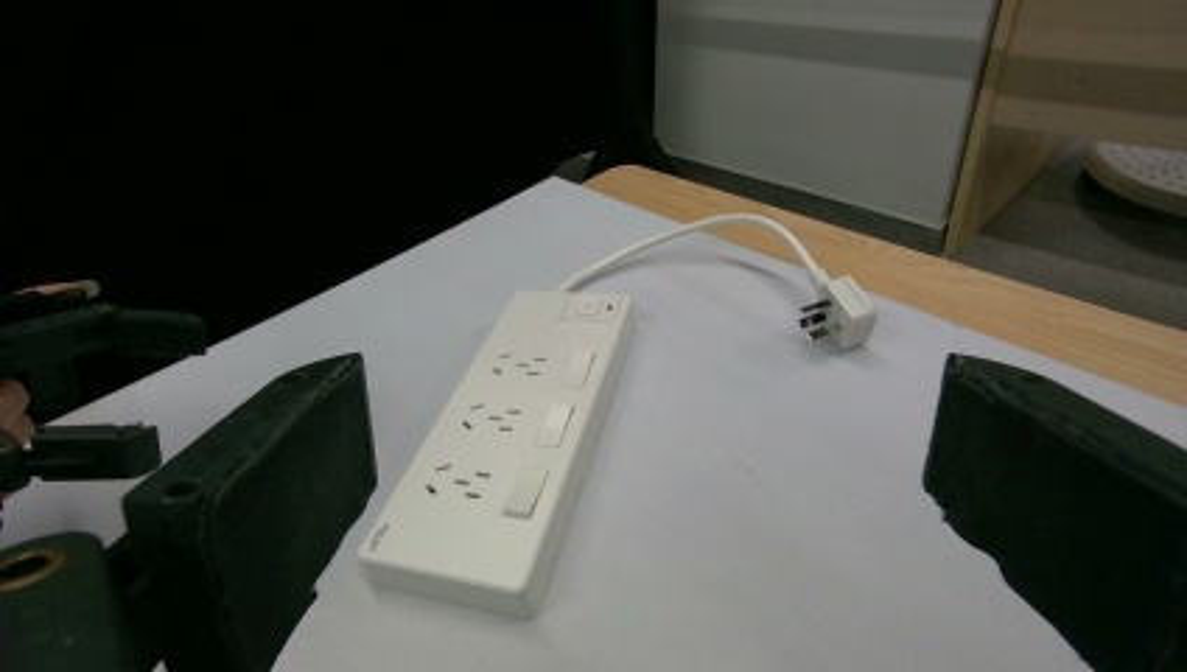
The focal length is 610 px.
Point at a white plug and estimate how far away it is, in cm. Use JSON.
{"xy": [838, 317], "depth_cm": 35.9}
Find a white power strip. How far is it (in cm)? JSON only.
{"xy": [468, 533], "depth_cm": 28.1}
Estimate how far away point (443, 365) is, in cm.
41.8
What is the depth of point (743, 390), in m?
0.359
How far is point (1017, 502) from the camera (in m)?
0.076
